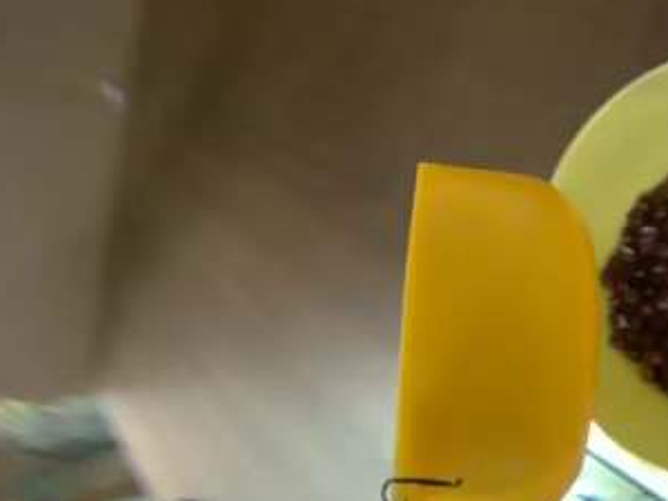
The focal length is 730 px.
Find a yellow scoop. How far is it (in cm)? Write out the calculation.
Pixel: (502, 297)
Opposite edges: (401, 343), (594, 353)
Size in pixels = sqrt((594 - 401)^2 + (353 - 343)^2) = 193 px
Actual size ≈ 3.0 cm
Distance from the camera = focal length * actual size / size in pixels = 730 * 3.0 / 193 = 11.3 cm
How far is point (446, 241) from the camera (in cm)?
11.2
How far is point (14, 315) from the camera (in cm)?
87.8
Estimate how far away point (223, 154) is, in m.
0.65
